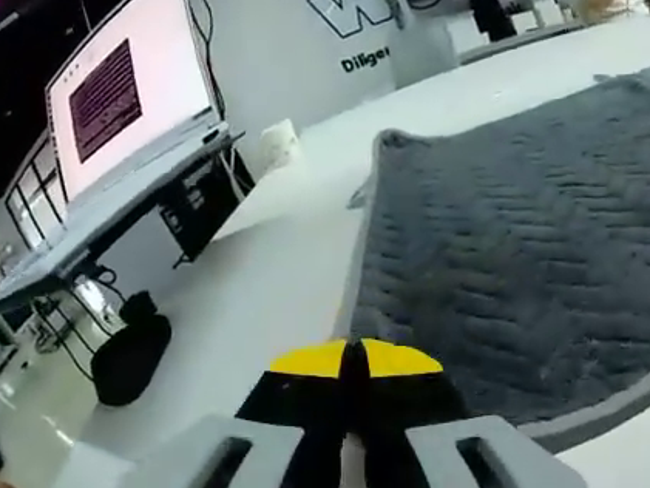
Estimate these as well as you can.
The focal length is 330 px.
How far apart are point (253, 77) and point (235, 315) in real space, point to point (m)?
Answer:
I'd say 2.673 meters.
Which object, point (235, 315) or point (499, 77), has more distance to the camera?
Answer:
Looks like point (499, 77).
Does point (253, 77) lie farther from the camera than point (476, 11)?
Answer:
yep
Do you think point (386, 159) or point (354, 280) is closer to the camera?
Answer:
Point (354, 280), I think.
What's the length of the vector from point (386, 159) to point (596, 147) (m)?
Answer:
0.205 meters
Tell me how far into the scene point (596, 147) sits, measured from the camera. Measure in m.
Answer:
Close to 0.179 meters.
